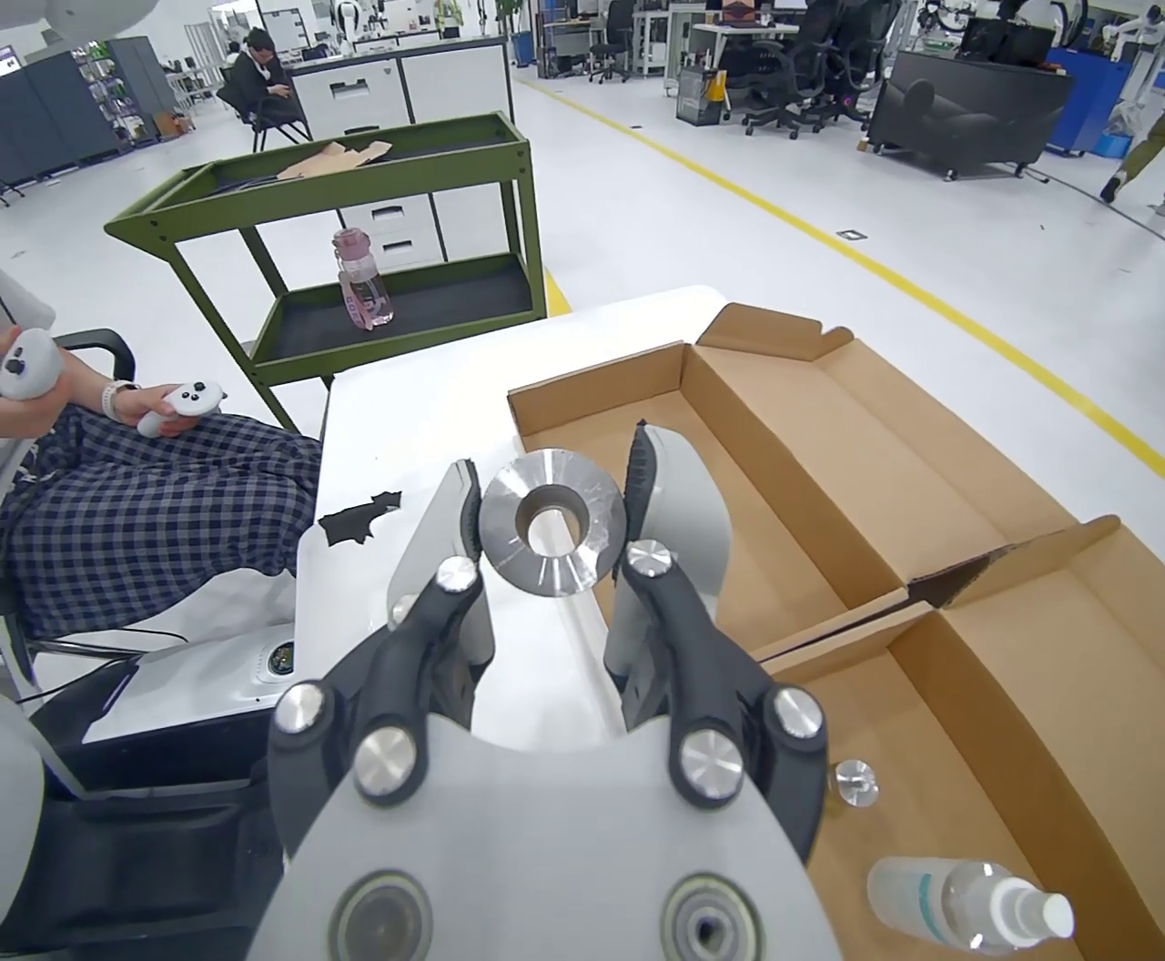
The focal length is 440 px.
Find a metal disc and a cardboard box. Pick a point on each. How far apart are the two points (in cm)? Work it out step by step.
Metal disc: at (552, 479), depth ≈ 11.4 cm
Cardboard box: at (1001, 689), depth ≈ 23.1 cm
Offset across the image ≈ 29.4 cm
Depth offset = 23.1 − 11.4 = 11.7 cm
Distance = √(offset across the image² + depth offset²) = √(29.4² + 11.7²) = 31.6 cm
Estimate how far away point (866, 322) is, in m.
1.52
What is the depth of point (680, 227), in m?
2.17
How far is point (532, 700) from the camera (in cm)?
32.8
